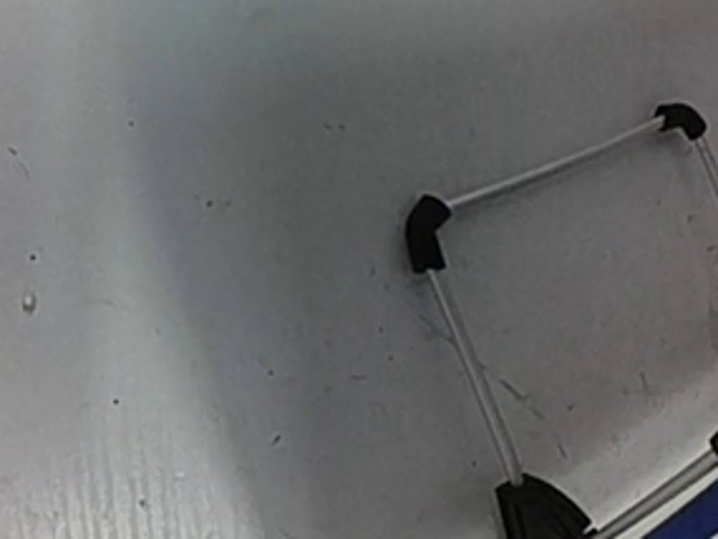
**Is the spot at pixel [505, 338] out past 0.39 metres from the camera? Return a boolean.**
false

